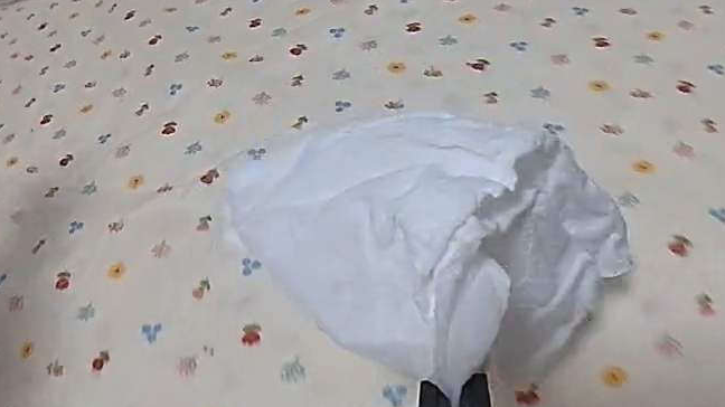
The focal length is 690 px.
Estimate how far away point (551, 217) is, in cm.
15.6
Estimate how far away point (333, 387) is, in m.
0.199
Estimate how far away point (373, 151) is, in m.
0.167
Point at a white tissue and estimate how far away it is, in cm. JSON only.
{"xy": [440, 243], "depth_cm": 13.8}
